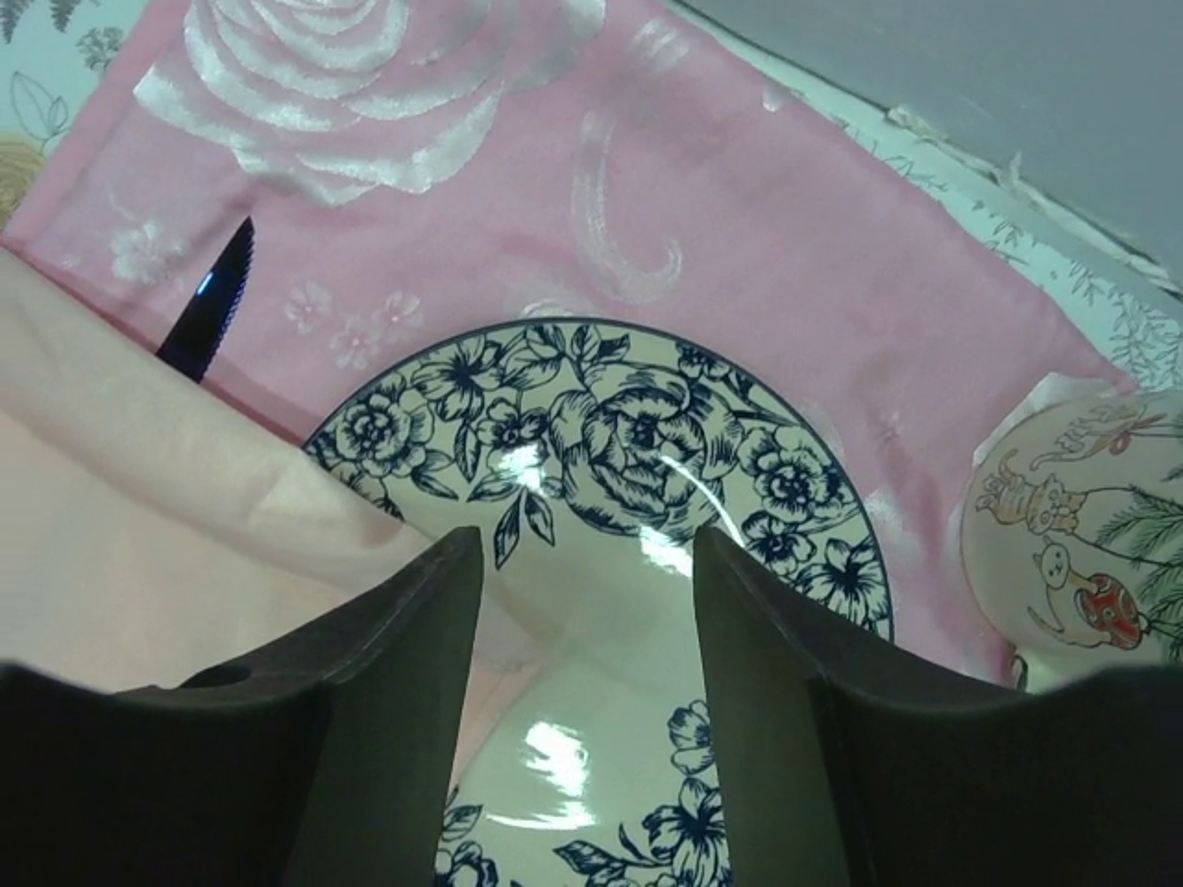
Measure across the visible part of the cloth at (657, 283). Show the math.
True size ≈ 34.3 cm
Edge pixels: (98, 90), (1013, 406)
Size in the image = √((1013 - 98)² + (406 - 90)²) = 968 px
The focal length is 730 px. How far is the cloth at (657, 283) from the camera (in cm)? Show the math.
Distance from the camera = focal length · true size / size in the image = 730 · 34.3 / 968 = 25.9 cm
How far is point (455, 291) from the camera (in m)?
0.254
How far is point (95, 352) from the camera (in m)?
0.251
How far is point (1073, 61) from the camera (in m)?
0.226
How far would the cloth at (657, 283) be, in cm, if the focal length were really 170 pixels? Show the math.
Distance from the camera = focal length · true size / size in the image = 170 · 34.3 / 968 = 6.0 cm
